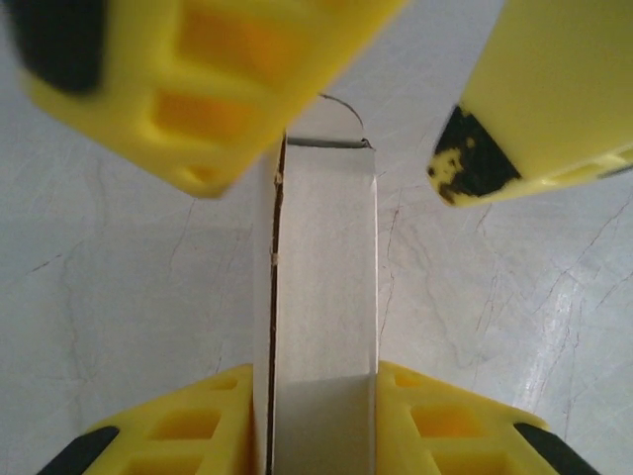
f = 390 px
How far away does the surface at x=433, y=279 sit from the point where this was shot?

Maybe 0.208 metres.

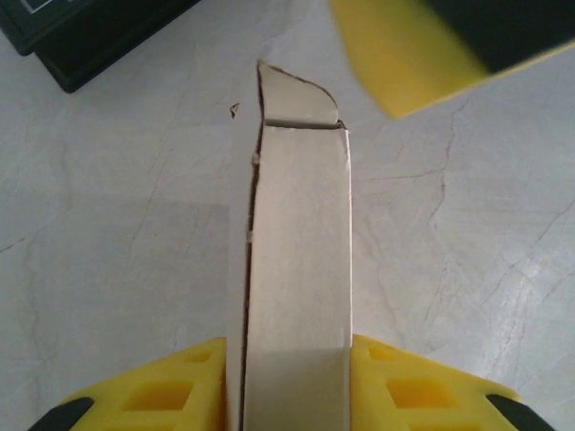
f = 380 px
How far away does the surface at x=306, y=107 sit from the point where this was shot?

Maybe 0.074 metres.

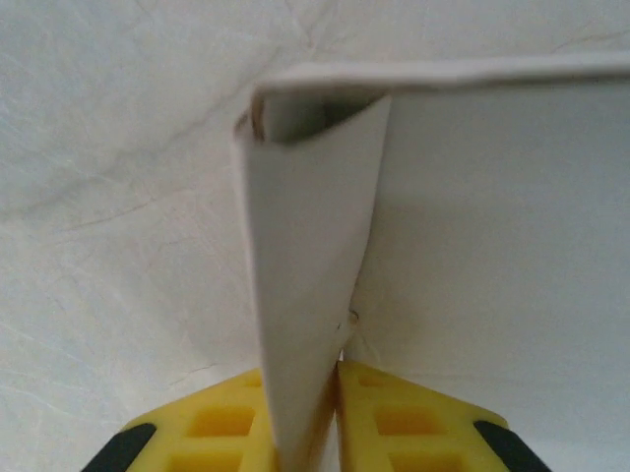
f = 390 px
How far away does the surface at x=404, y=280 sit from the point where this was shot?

Maybe 0.119 metres.

